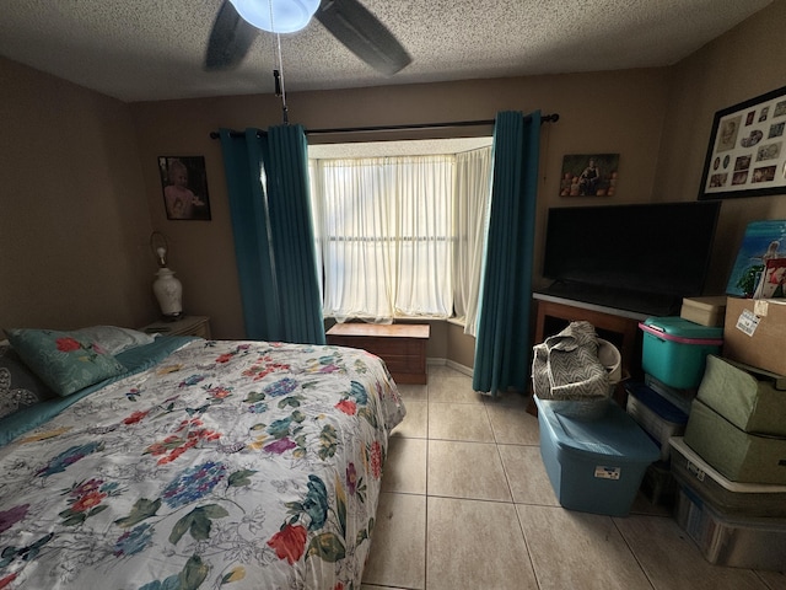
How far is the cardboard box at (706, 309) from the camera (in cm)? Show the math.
Edges: (680, 311), (725, 311)
Actual size ≈ 21.0 cm
Size in pixels = 725 − 680 = 45 px
Focal length ≈ 300 px
Depth = focal length × actual size ÷ size in pixels = 300 × 21.0 ÷ 45 = 140.0 cm
